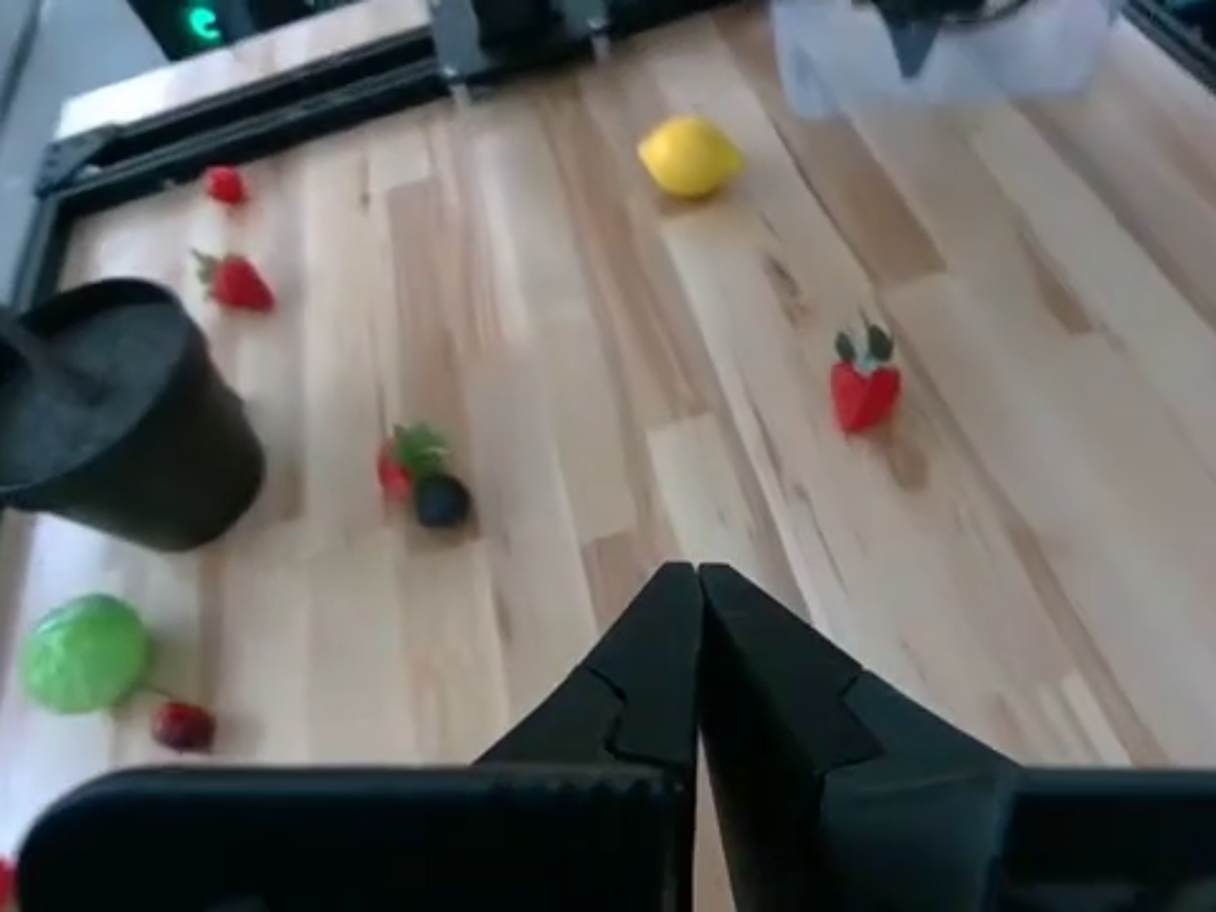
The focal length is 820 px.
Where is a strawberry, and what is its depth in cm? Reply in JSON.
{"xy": [862, 388], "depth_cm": 36.0}
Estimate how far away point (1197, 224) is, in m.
0.400
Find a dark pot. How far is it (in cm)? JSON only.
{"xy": [100, 419], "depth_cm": 35.9}
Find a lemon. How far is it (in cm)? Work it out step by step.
Location: (685, 158)
Opposite edges: (664, 119), (714, 193)
Span in the image = sqrt((714 - 664)^2 + (193 - 119)^2) = 89 px
True span: about 5.0 cm
Distance from the camera = focal length * true span / span in the image = 820 * 5.0 / 89 = 46.1 cm
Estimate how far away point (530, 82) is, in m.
0.580
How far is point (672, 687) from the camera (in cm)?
7.1
